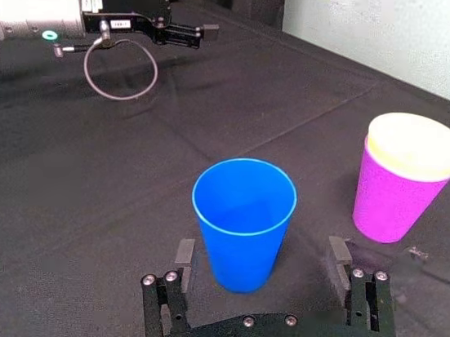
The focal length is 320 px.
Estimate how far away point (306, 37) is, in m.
0.967
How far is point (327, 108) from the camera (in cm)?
43.4
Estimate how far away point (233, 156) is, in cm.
35.2
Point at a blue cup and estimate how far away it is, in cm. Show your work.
Pixel: (243, 197)
Edge pixels: (215, 276), (258, 160)
Size in pixels = √((258 - 215)² + (276 - 160)²) = 124 px
True size ≈ 9.0 cm
Depth = focal length · true size / size in pixels = 320 · 9.0 / 124 = 23.2 cm
